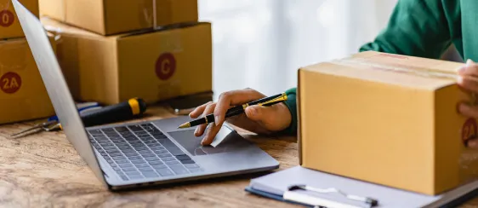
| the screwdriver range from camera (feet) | 5.4 |
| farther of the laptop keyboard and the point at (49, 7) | point at (49, 7) |
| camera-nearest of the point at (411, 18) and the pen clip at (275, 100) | pen clip at (275, 100) |
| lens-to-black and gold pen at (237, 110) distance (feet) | 5.1 |
